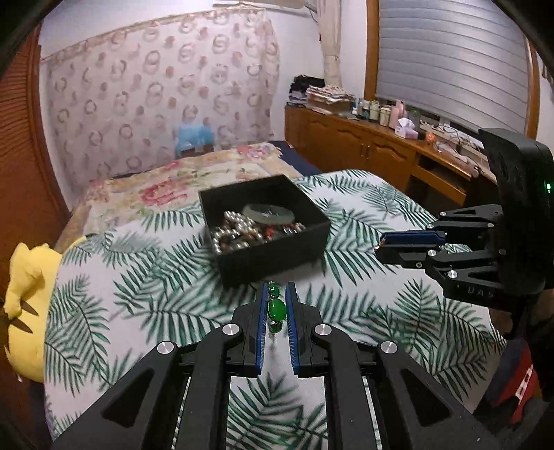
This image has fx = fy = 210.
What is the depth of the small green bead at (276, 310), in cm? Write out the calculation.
True size ≈ 1.3 cm
Opposite edges: (276, 298), (277, 321)
Size in the image = sqrt((277 - 276)^2 + (321 - 298)^2) = 23 px
Depth = focal length * true size / size in the image = 210 * 1.3 / 23 = 11.9 cm
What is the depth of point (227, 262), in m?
0.20
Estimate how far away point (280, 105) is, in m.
1.98
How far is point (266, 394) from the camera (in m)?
0.14
